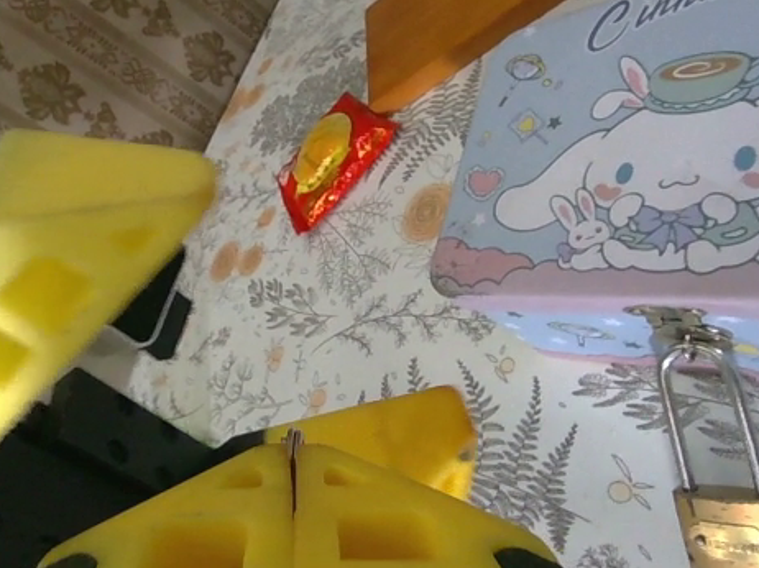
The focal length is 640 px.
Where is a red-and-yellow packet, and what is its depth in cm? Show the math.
Position in the image: (352, 137)
Edge pixels: (289, 212), (371, 111)
Apparent size = √((371 − 289)² + (212 − 111)²) = 130 px
Actual size ≈ 9.4 cm
Depth = focal length × actual size / apparent size = 640 × 9.4 / 130 = 46.3 cm
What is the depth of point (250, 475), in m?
0.082
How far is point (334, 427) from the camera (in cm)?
15.5
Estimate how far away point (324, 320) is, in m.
0.413
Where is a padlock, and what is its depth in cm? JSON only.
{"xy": [738, 535], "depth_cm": 19.1}
